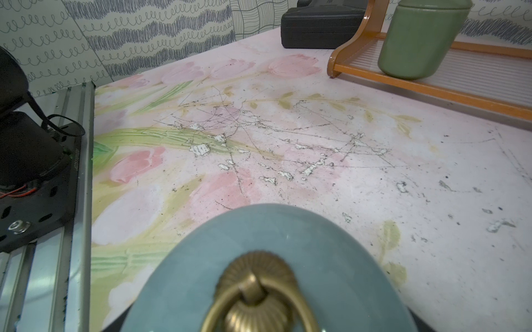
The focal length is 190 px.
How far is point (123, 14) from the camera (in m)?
0.411
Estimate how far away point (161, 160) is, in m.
0.236
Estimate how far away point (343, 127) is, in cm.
24.3
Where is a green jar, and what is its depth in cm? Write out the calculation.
Location: (427, 22)
Opposite edges: (392, 19), (450, 47)
Size in the image = √((450 - 392)² + (47 - 19)²) = 64 px
True size ≈ 7.6 cm
Distance from the camera = focal length × true size / size in the image = 190 × 7.6 / 64 = 22.6 cm
